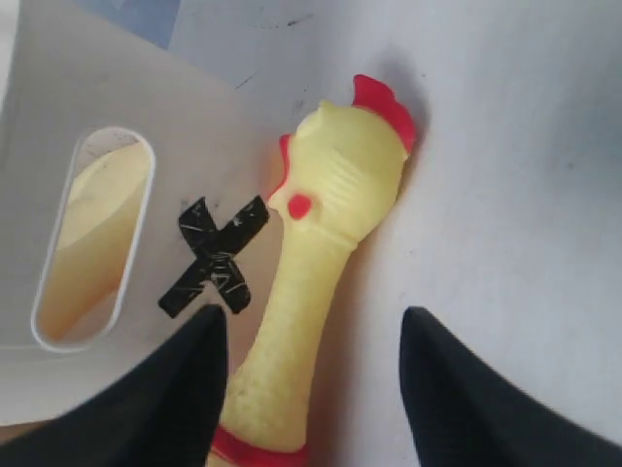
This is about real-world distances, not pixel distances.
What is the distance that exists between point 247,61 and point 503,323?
234 mm

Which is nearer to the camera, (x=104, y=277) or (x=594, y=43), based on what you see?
(x=594, y=43)

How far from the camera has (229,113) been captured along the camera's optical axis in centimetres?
20.5

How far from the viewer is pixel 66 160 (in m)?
0.156

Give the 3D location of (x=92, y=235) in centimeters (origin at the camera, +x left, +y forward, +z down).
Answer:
(8.2, 18.2, 0.9)

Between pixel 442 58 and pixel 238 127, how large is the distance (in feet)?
0.299

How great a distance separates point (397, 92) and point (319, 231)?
3.01 inches

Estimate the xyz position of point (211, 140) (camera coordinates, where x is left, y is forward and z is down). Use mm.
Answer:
(40, 195, -29)

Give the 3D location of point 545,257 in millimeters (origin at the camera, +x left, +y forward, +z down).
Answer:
(-77, 158, 15)

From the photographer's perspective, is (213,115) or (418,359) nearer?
(418,359)

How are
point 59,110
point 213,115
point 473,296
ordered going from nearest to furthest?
point 59,110 → point 473,296 → point 213,115

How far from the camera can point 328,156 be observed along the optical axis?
0.189 m

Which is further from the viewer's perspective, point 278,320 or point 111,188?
point 111,188

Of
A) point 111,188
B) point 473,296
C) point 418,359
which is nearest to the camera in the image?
point 418,359

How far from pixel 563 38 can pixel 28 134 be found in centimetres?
17.8

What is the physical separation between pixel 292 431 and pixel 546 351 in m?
0.092

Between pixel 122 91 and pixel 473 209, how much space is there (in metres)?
0.133

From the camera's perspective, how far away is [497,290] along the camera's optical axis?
16.7 cm

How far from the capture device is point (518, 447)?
0.063 metres

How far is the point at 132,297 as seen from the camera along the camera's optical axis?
179 millimetres

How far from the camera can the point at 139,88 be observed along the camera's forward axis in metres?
0.174

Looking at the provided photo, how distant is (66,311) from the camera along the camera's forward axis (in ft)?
0.554

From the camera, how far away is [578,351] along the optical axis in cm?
14.6
